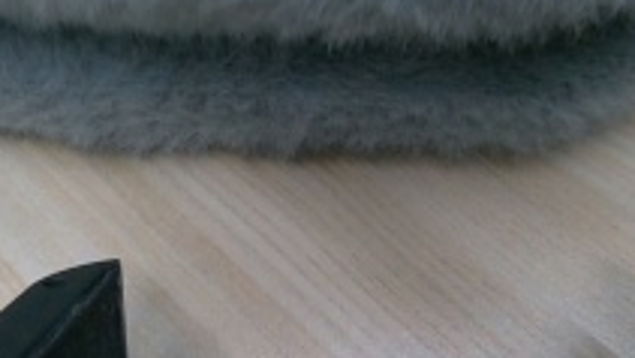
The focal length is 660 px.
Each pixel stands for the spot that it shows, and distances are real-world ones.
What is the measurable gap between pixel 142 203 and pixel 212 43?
32mm

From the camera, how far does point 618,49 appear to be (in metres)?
0.128

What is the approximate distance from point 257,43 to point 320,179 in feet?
0.089

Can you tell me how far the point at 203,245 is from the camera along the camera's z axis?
0.378 feet

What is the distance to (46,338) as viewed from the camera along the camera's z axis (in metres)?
0.064

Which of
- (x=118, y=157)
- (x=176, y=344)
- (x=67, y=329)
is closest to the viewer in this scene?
(x=67, y=329)

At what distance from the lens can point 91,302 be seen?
0.072m

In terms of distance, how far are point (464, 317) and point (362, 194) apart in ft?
0.097

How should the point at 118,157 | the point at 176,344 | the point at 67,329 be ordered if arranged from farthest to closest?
the point at 118,157 → the point at 176,344 → the point at 67,329

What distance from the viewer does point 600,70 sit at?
0.127m

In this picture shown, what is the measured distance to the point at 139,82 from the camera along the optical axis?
0.406 feet

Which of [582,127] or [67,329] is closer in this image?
[67,329]

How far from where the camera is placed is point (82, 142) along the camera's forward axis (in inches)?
4.95

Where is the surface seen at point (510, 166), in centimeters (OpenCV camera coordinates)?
(3.7, -0.2, 12.6)

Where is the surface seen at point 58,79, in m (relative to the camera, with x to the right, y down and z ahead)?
(-0.048, -0.018, 0.123)

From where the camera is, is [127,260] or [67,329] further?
[127,260]

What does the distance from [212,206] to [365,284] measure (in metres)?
0.032

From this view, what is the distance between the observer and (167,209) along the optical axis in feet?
0.392

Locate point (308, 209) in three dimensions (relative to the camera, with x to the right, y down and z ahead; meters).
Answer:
(-0.002, 0.006, 0.120)

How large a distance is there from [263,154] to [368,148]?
0.020 metres

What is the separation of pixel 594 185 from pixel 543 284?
0.025m

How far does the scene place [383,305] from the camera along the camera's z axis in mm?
109

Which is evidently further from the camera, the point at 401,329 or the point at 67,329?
the point at 401,329
